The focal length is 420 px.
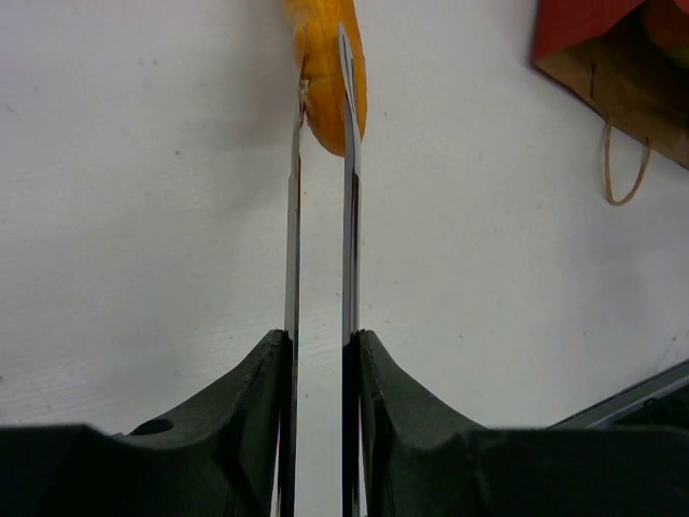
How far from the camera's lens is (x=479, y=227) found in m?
0.38

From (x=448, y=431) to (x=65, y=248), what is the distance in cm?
26.0

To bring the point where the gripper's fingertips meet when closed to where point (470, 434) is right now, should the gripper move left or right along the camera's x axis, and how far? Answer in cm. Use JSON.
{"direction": "right", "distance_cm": 1.8}

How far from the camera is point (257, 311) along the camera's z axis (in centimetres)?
29.2

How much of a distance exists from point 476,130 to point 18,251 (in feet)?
1.15

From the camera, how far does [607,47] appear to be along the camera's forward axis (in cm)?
43.7

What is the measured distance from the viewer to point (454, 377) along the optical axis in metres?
0.36

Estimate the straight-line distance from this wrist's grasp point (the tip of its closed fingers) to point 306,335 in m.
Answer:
0.16

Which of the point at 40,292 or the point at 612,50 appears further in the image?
the point at 612,50

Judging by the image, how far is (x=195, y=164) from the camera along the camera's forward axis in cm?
27.6

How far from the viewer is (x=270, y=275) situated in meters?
0.30

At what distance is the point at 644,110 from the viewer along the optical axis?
468mm

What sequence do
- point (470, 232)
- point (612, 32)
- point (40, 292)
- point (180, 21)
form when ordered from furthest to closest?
point (612, 32), point (470, 232), point (180, 21), point (40, 292)

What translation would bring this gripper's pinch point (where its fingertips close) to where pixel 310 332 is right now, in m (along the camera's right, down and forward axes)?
(-0.022, 0.027, 0.160)

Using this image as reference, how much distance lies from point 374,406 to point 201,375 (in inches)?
8.92

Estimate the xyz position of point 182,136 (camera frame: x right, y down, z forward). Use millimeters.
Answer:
(-110, -82, 273)

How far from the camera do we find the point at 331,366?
1.033 ft

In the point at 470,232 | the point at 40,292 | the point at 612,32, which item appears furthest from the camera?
the point at 612,32

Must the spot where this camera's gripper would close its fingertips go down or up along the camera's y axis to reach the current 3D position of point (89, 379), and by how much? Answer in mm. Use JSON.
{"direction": "down", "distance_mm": 46}

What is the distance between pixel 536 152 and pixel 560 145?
0.04m

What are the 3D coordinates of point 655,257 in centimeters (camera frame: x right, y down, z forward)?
(35.5, -0.5, 48.4)

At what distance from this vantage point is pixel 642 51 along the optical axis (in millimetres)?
458

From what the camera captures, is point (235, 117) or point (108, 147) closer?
point (108, 147)

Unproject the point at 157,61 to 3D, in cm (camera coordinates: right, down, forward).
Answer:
(-12.4, -12.8, 26.7)

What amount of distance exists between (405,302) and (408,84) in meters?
0.18

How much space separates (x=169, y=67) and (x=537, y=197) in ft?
1.10

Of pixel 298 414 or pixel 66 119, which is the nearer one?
pixel 66 119
